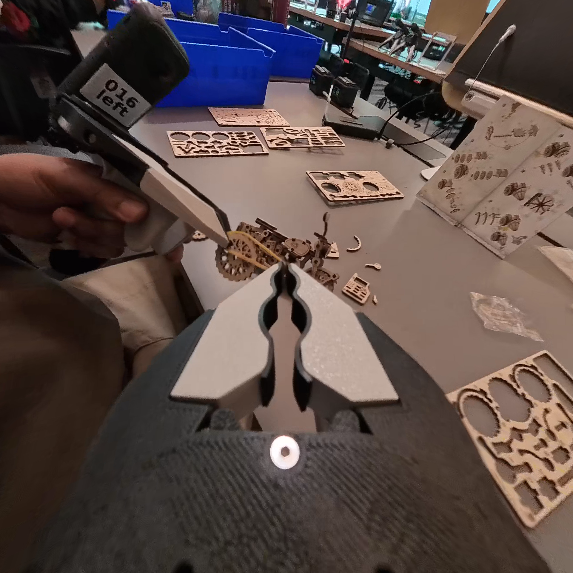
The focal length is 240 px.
Prompt: Estimate depth: the point at (238, 159). Roughly is fine.
Response: Around 0.42 m.

Prompt: How far would I have to move to get from the point at (245, 76) to the point at (368, 394) in a straight line? Roughly is fine.
Response: Around 0.70 m.

Prompt: Farther one, the point at (26, 457) or the point at (368, 394)?
Response: The point at (26, 457).

Prompt: distance the point at (357, 246) and the point at (26, 457)
Roughly is fine.
Response: Around 0.35 m.

Prompt: Which is the more distant of the point at (480, 415) and the point at (209, 75)?
Response: The point at (209, 75).

